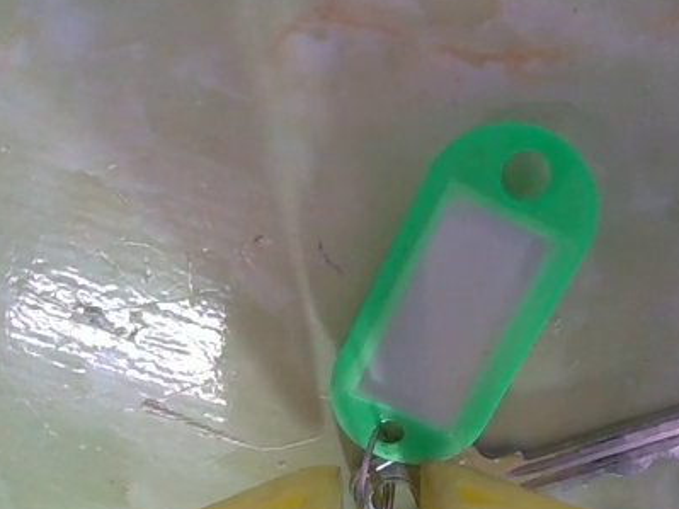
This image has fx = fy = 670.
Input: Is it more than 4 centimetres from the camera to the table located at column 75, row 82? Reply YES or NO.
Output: YES
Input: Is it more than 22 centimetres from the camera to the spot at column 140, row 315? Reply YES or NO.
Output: NO
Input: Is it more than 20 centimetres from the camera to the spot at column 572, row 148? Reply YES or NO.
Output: NO
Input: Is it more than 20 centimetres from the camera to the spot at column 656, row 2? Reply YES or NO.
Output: NO
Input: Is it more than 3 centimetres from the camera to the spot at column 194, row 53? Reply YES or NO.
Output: YES
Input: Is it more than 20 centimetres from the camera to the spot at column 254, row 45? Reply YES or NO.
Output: NO
